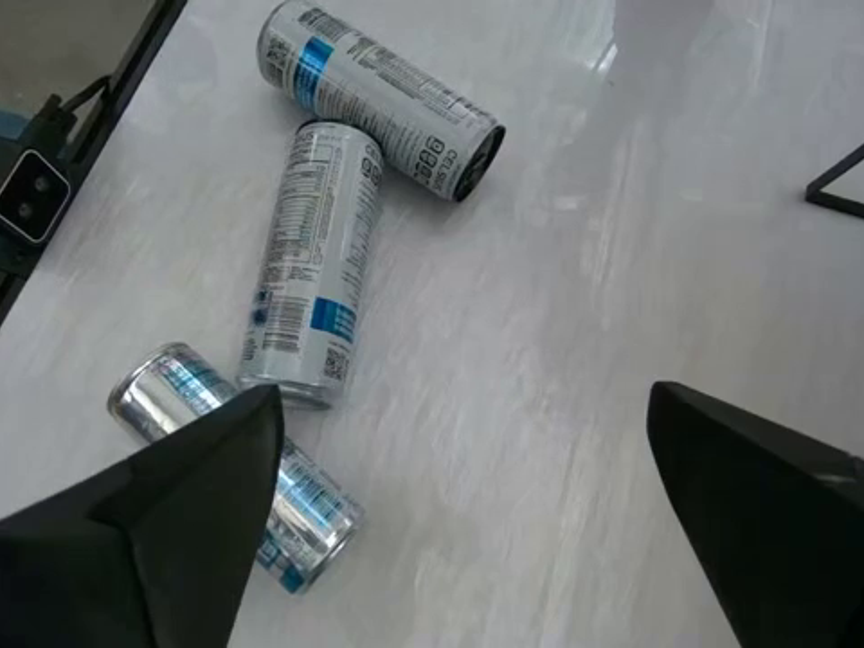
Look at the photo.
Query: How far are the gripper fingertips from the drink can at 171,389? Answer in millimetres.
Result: 227 mm away.
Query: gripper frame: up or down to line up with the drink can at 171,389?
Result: It's down in the gripper's frame.
